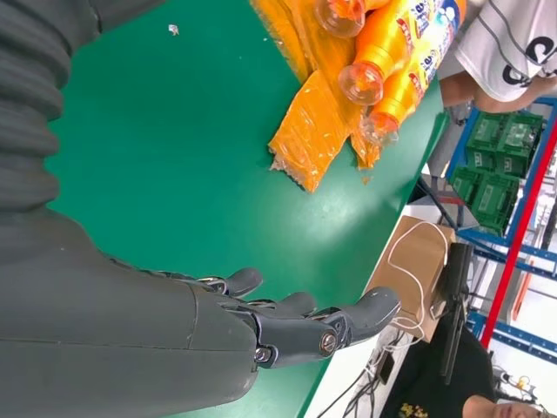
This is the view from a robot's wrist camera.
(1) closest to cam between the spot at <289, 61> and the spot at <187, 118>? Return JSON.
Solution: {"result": "spot at <187, 118>"}
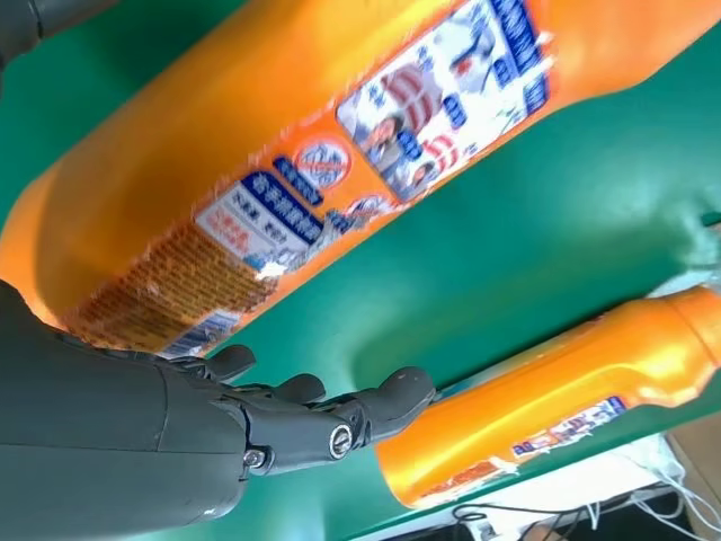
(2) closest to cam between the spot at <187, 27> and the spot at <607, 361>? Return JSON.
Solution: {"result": "spot at <187, 27>"}
